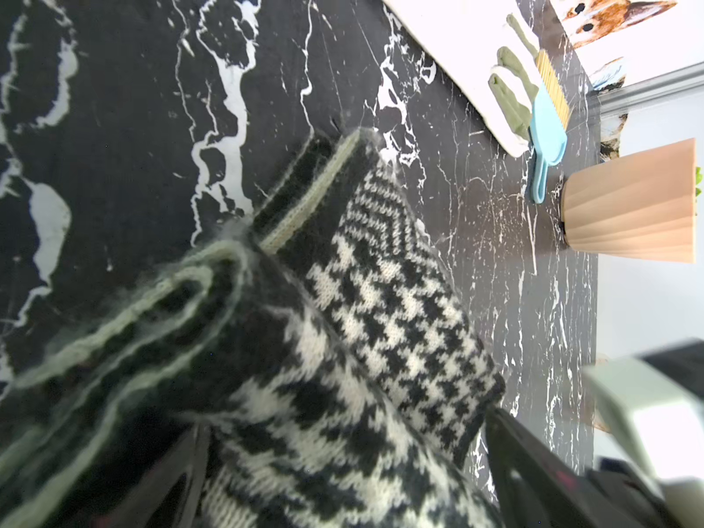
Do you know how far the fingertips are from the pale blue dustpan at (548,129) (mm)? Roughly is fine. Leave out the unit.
389
